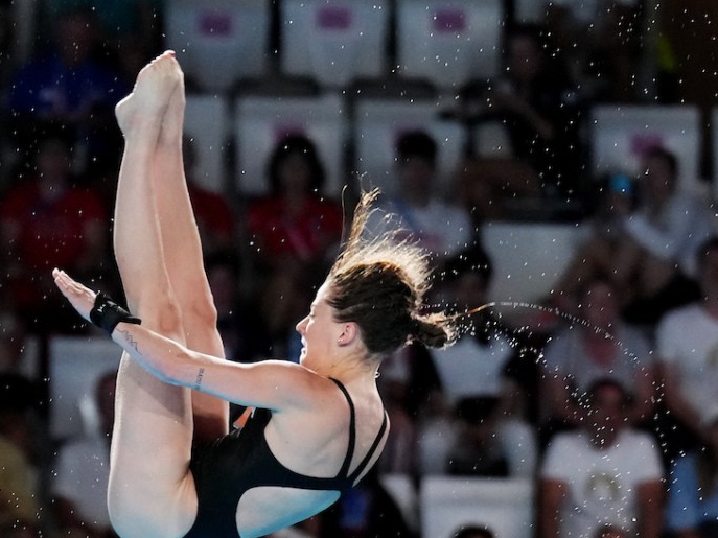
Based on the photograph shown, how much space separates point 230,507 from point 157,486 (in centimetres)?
25

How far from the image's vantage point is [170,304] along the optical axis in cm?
863

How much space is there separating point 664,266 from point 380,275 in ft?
25.0

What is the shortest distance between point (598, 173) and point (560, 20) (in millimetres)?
1347

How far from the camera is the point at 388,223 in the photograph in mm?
15825

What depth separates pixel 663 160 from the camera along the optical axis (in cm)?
1642

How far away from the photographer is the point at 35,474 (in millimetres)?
14735

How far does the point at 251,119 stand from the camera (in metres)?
16.8

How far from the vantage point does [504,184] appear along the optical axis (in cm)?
1665

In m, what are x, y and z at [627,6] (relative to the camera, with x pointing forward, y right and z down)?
(18.42, 1.35, -1.32)

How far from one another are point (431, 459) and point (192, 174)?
7.04ft

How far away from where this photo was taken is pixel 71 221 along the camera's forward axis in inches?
620

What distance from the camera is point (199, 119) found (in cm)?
1672

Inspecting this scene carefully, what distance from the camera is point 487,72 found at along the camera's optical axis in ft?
58.5

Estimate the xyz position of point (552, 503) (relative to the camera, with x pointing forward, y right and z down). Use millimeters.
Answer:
(14420, 766, 927)

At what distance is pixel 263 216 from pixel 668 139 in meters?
2.31

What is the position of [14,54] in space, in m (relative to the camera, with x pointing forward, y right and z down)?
(17.43, -1.65, -1.03)

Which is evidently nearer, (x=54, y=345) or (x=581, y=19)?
(x=54, y=345)

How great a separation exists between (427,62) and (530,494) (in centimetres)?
393
